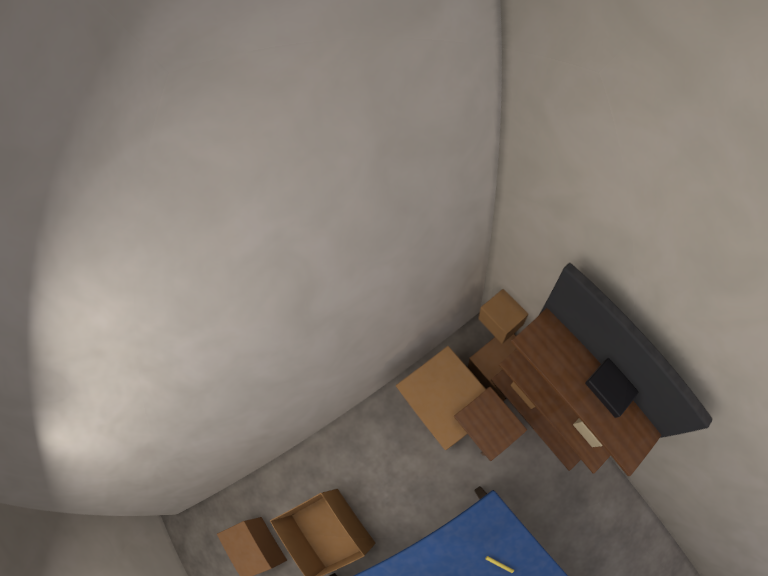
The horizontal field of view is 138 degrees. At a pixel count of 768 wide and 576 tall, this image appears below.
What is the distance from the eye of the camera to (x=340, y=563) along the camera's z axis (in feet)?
5.57

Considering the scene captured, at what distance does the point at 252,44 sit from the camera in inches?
19.24

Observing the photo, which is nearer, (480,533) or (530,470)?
(480,533)

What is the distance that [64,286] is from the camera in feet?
1.74

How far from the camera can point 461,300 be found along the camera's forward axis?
86.14 inches

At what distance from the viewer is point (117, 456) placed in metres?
1.08

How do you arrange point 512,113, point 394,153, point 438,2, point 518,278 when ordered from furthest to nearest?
point 518,278 → point 512,113 → point 394,153 → point 438,2

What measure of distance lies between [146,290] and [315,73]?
731mm

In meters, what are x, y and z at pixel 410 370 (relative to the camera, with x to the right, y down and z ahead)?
(0.216, 0.673, 2.534)

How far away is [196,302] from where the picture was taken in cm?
87.5

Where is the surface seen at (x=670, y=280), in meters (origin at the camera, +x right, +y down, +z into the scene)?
(0.985, -0.026, 0.782)

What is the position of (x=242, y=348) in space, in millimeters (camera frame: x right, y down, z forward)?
(-559, 239, 1159)

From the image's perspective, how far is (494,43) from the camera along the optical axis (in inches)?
31.47

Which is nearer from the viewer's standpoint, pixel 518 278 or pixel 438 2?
pixel 438 2

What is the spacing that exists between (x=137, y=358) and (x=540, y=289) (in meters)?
1.89

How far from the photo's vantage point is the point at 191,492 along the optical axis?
6.330 ft

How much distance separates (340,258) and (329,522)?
2153 mm

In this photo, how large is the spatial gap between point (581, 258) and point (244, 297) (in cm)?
133.1

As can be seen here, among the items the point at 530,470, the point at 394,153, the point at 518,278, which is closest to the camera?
the point at 394,153

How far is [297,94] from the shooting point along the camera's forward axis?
63.7 centimetres

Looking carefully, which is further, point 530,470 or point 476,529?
point 530,470

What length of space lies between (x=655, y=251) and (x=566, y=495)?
78.79 inches

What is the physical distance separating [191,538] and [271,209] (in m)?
3.31
